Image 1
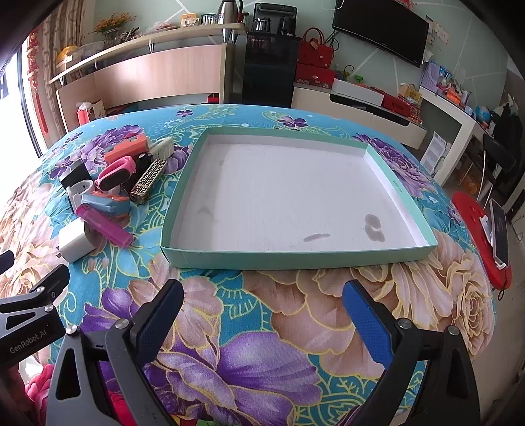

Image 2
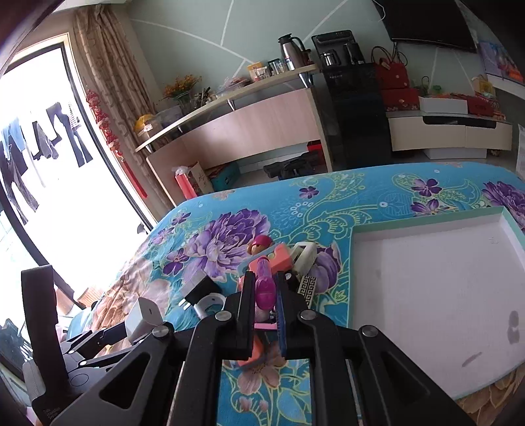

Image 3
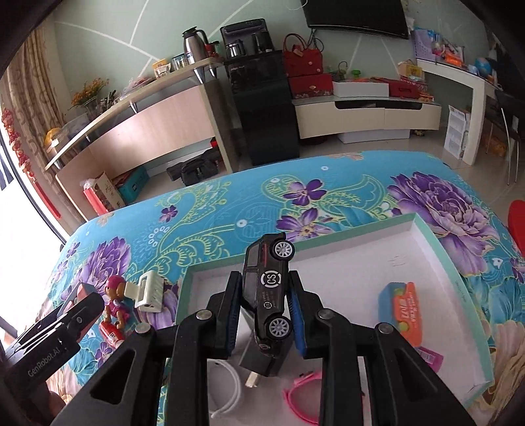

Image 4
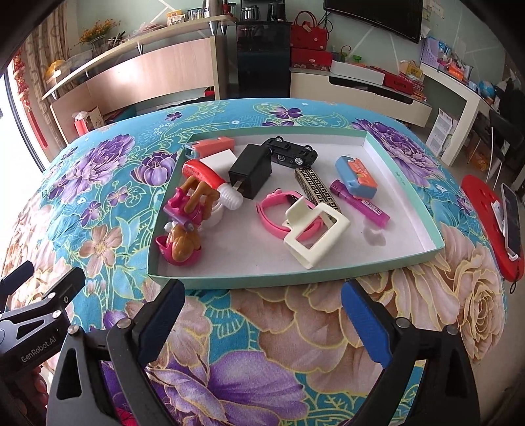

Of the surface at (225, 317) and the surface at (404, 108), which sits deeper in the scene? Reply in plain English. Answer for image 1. The surface at (404, 108), by depth.
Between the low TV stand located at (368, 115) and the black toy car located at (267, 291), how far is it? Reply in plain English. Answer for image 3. Looks like 55.7 inches.
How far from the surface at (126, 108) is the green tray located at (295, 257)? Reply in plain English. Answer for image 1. roughly 72.5 inches
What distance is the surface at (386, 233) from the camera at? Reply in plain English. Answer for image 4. It's 7.6 inches away.
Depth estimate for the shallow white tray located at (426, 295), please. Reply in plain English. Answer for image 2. Its depth is about 6.3 inches.
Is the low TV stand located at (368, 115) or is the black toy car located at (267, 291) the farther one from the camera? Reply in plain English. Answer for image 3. The low TV stand, by depth.
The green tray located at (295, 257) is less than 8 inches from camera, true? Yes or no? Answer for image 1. Yes
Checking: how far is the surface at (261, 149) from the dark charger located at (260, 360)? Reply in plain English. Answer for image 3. It comes to 48.2 inches.
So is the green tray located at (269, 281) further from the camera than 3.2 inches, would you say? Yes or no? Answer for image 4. Yes
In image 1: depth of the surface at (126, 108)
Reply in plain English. 46.6 inches.
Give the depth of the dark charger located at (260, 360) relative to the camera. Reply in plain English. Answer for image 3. 5.1 inches from the camera.
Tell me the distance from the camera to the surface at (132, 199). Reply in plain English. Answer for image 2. 56.9 inches.
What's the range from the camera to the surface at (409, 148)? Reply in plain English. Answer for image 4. About 12.2 inches.
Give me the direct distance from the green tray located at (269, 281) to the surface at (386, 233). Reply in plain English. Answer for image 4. Somewhere around 5.6 inches.
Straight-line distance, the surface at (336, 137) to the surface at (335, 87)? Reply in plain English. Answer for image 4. Roughly 46.3 inches in a straight line.
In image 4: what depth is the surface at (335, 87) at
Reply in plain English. The depth is 42.1 inches.
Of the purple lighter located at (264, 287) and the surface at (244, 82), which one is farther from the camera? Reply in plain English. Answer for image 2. The surface at (244, 82) lies farther out.
